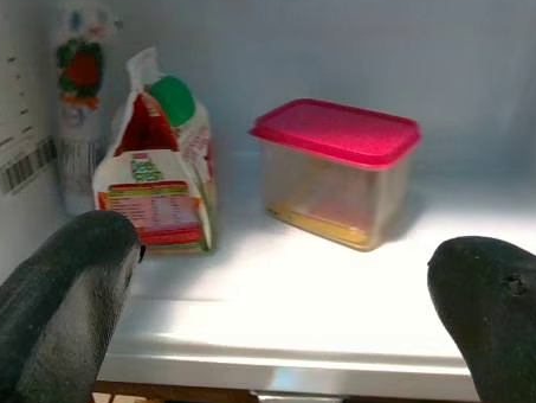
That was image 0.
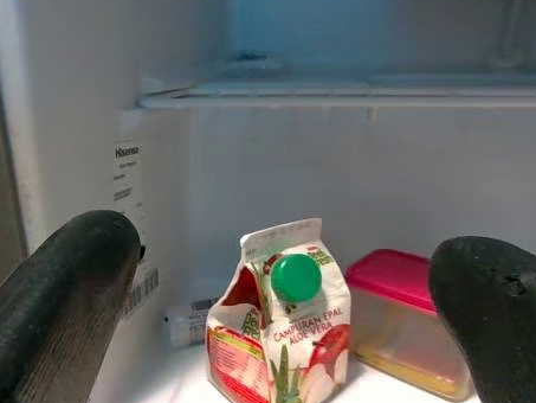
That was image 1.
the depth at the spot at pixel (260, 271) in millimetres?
277mm
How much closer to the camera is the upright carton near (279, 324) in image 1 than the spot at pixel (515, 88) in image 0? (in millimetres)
74mm
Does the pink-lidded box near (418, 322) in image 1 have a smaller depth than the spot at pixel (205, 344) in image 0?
no
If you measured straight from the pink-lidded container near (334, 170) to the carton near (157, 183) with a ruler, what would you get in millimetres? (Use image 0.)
102mm
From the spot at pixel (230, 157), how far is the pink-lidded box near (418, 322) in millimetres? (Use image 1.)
196mm
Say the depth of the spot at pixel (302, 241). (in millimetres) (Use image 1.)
296mm
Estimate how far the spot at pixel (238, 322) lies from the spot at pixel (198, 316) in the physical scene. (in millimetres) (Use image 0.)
23mm
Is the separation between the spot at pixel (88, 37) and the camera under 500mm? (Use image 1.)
yes
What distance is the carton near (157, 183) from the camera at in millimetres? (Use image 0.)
276mm
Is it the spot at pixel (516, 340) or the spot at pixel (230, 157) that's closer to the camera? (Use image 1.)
the spot at pixel (516, 340)
